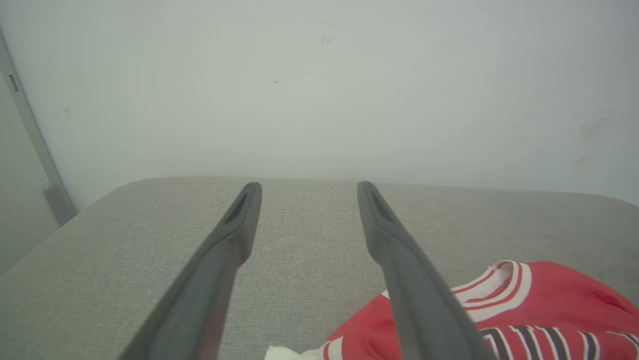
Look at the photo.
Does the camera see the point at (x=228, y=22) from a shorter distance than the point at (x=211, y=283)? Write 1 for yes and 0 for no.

0

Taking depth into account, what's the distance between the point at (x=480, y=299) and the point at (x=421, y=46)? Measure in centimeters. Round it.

They're about 50 cm apart.

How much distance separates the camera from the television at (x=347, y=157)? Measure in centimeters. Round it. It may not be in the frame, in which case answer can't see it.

can't see it

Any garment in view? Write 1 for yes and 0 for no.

1

